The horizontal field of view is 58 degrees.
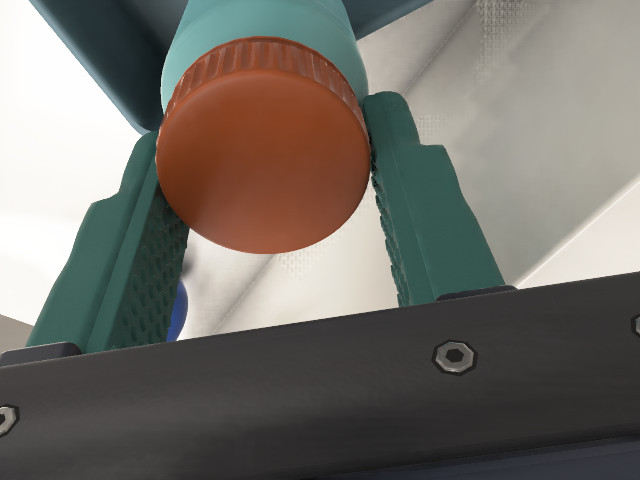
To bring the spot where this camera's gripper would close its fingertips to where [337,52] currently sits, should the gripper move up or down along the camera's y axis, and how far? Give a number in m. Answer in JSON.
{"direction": "up", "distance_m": 0.018}

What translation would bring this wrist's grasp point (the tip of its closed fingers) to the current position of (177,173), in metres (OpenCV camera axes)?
(-0.017, 0.011, -0.034)

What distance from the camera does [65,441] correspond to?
0.197 ft

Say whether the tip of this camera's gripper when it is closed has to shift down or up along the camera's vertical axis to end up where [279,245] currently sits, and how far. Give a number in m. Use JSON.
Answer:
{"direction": "down", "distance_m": 0.026}

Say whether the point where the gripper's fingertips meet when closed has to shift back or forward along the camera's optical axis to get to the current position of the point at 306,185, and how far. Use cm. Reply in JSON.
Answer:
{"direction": "back", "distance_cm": 3.0}

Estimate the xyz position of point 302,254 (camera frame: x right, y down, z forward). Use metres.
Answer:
(-0.009, 0.007, 0.288)

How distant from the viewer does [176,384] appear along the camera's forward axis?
6.4 cm

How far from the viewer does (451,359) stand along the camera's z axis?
6.0 cm

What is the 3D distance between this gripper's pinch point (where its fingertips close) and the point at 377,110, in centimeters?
3.0

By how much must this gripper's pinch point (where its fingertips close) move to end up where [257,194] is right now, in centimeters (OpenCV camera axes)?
(-0.2, 1.5, -2.9)

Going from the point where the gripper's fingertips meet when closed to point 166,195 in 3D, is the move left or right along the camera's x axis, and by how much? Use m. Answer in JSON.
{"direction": "left", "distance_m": 0.020}

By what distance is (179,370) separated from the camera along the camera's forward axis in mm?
65

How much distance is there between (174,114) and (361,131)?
0.119ft

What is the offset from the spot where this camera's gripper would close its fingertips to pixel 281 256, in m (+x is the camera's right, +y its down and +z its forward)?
(-0.009, 0.034, 0.162)

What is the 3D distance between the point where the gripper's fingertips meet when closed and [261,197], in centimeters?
3.3

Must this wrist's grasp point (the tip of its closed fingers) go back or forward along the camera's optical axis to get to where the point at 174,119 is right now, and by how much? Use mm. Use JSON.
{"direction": "back", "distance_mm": 41}

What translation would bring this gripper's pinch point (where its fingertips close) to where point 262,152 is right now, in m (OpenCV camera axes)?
(0.000, 0.007, -0.035)

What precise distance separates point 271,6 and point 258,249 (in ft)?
0.177

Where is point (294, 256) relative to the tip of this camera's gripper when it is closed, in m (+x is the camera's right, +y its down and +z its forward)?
(-0.001, 0.033, 0.145)

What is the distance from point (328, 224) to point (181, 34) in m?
0.055
